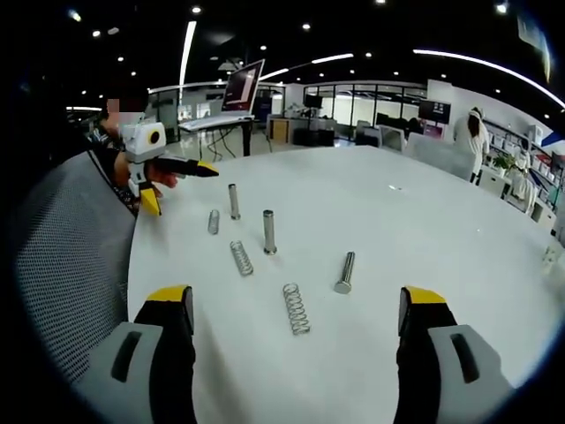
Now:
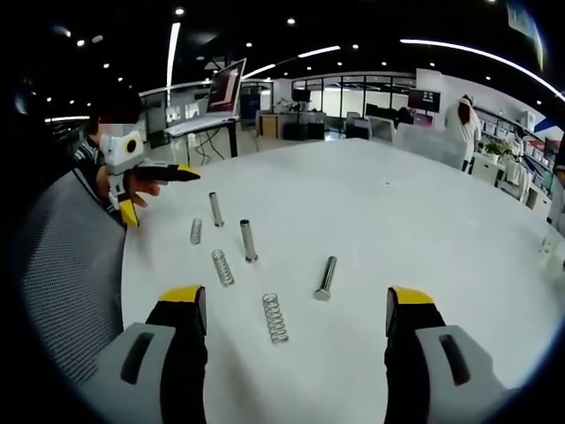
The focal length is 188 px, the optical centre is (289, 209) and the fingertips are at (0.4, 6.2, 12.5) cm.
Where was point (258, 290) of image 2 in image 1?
[278, 280]
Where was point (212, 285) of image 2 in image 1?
[229, 276]
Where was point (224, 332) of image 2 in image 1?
[244, 322]
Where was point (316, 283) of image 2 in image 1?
[337, 275]
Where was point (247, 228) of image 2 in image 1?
[270, 218]
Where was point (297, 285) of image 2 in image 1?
[318, 278]
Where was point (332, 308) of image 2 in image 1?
[351, 302]
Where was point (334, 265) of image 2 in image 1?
[352, 260]
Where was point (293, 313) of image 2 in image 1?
[314, 304]
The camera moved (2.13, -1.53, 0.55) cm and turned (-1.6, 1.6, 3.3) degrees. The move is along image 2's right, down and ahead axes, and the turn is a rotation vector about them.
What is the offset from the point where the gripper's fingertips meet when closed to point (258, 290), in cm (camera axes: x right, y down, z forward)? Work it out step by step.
In image 1: (278, 280)
Lens distortion: too large to triangulate
Estimated depth ~ 19.4 cm
Right of the camera ~ -3.5 cm
Down from the camera ~ 9.0 cm
Offset = (right, down, depth) - fingertips = (-3.5, 9.0, 19.4) - (0.4, 6.2, 12.5) = (-3.9, 2.8, 6.9) cm
Would the fingertips close on that exact spot? no
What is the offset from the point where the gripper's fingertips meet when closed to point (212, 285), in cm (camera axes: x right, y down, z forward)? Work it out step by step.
In image 1: (229, 276)
Lens distortion: too large to triangulate
Estimated depth ~ 19.5 cm
Right of the camera ~ -9.1 cm
Down from the camera ~ 9.0 cm
Offset = (right, down, depth) - fingertips = (-9.1, 9.0, 19.5) - (0.4, 6.2, 12.5) = (-9.5, 2.8, 7.0) cm
Would the fingertips close on that exact spot? no
